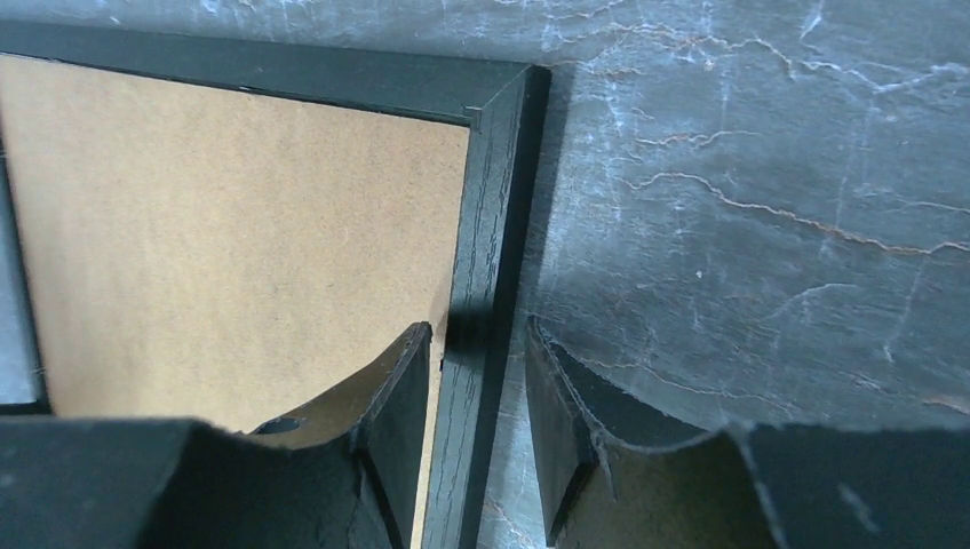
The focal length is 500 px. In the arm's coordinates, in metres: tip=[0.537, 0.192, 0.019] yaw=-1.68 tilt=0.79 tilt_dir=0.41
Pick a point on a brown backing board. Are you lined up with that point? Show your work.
Brown backing board: pixel (237, 216)
Where the gripper would land if lowered vertically: (477, 331)
Gap right in the picture ≈ -0.110 m
Gap up in the picture ≈ 0.029 m
Picture right, in the arm's axes = (cos(yaw), sin(yaw)) = (cos(-1.68), sin(-1.68)) = (-0.109, -0.994)
Picture up, in the arm's axes = (-sin(yaw), cos(yaw)) = (0.994, -0.109)
Move = gap right · picture right + gap up · picture up = -0.110 · (-0.109, -0.994) + 0.029 · (0.994, -0.109) = (0.041, 0.106) m
Target = tip + move = (0.537, 0.192) + (0.041, 0.106) = (0.578, 0.298) m
Length of the move = √(0.041² + 0.106²) = 0.114 m
Lined up (within 0.02 m)? 0.114 ≥ 0.02, so no
